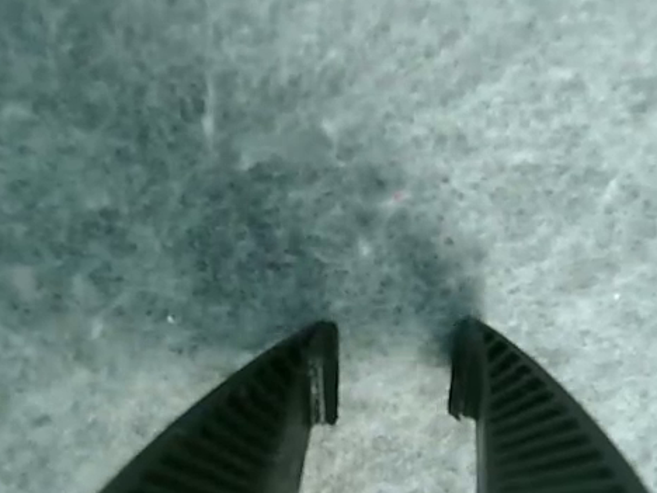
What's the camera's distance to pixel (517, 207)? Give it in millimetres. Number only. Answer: 112
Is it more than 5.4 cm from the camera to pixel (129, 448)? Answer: Yes
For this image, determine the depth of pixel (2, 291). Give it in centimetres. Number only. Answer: 12.5
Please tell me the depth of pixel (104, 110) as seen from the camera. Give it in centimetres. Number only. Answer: 11.5
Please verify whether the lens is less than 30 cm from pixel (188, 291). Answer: Yes
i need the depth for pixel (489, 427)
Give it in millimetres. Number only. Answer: 94
